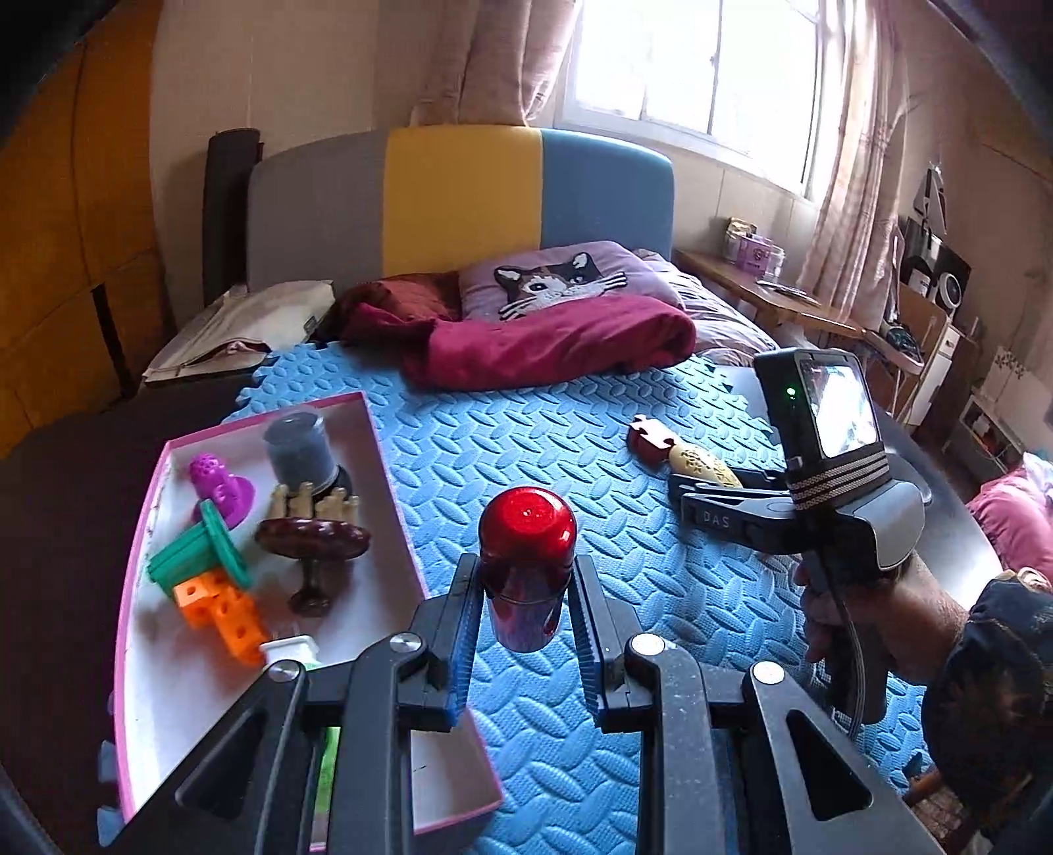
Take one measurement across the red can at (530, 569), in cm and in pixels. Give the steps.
True span ≈ 2.3 cm
Opposite edges: (480, 569), (571, 569)
Span in pixels = 571 − 480 = 91 px
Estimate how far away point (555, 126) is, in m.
0.91
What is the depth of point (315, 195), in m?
0.72
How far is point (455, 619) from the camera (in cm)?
8.6
